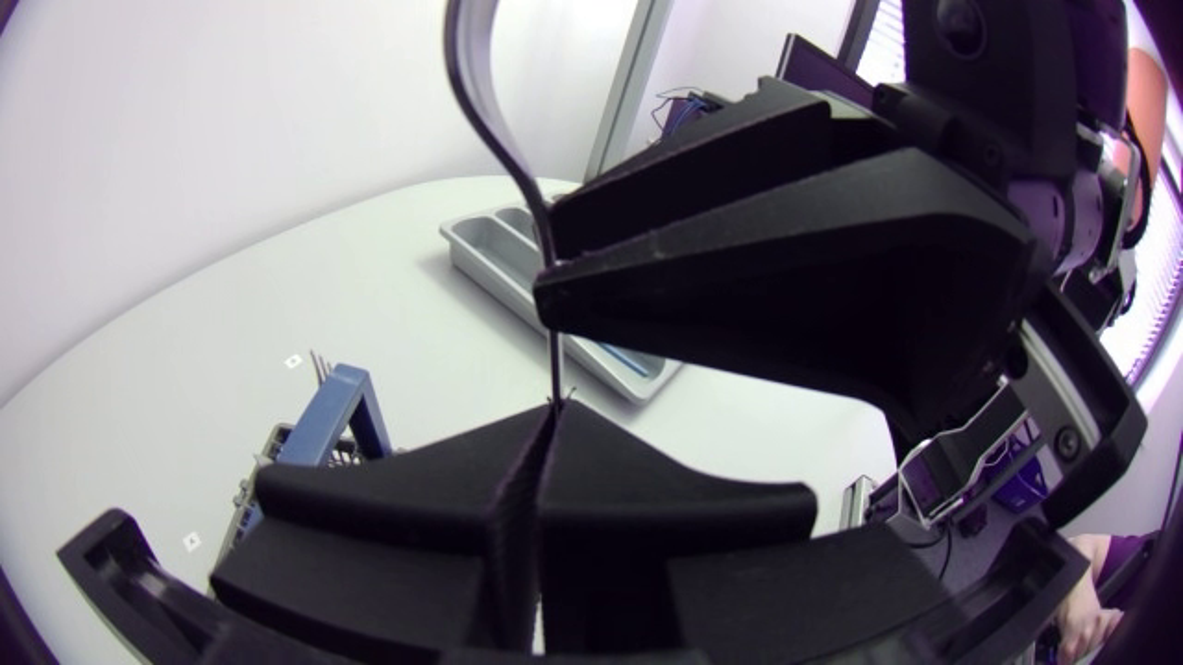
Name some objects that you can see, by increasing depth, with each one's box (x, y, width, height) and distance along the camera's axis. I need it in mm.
1. gray cutlery tray: [440, 205, 242, 198], 611 mm
2. black computer monitor: [776, 33, 98, 76], 918 mm

